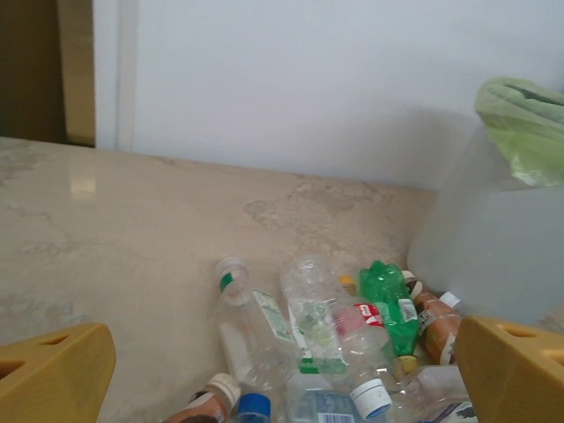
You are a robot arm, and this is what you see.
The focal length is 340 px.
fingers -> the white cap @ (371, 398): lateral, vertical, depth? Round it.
8 cm to the right, then 20 cm down, then 12 cm forward.
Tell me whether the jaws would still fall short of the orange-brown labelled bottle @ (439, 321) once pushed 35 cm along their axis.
No.
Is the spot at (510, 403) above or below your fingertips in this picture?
Below.
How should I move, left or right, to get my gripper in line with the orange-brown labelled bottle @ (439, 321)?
Right.
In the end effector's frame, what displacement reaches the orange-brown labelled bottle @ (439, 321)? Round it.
20 cm to the right, then 25 cm down, then 26 cm forward.
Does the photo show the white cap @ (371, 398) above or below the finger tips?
Below.
